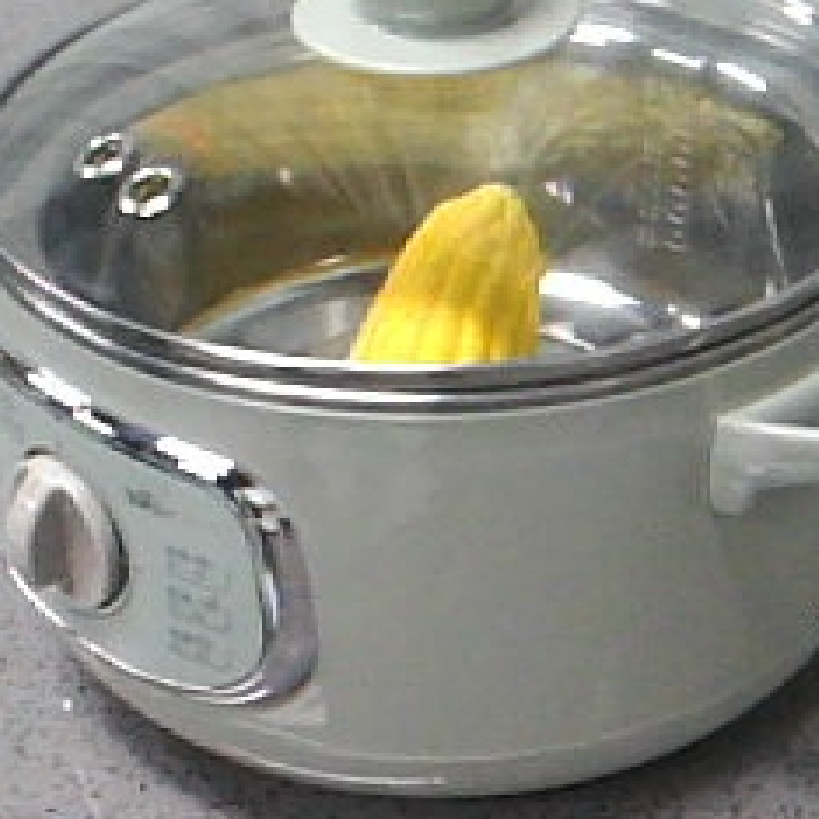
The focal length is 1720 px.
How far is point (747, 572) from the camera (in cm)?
39.8
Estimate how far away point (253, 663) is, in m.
0.39
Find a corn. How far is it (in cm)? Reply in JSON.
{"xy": [456, 302], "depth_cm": 46.8}
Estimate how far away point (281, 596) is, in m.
0.38
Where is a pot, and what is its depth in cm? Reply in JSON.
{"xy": [516, 572], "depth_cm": 37.5}
